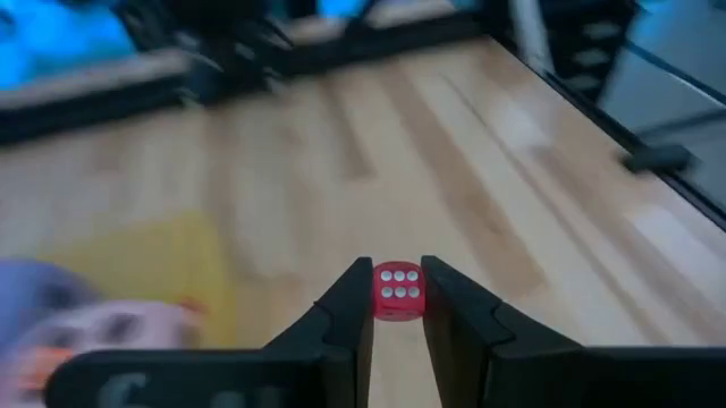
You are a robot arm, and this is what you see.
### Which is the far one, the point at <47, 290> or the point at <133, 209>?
The point at <133, 209>

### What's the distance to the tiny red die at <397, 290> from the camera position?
9.8 centimetres

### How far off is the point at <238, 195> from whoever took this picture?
35.4 centimetres

